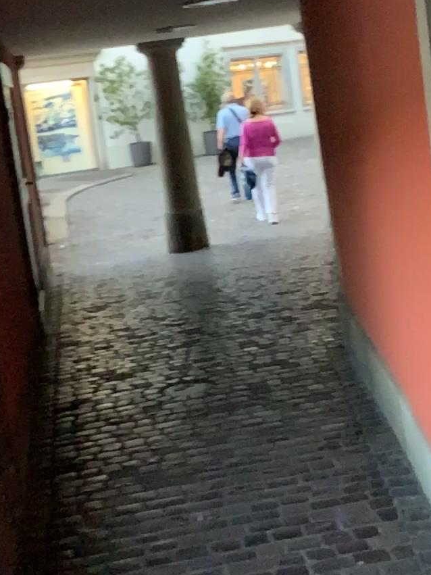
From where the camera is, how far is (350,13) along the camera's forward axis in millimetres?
4014

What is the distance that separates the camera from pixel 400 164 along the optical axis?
311 cm

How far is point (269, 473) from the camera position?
4006 mm

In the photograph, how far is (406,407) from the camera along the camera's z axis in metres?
3.84

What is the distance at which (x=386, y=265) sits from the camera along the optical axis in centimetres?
363

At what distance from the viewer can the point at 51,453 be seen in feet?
14.8

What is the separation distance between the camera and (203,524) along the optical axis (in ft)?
11.8
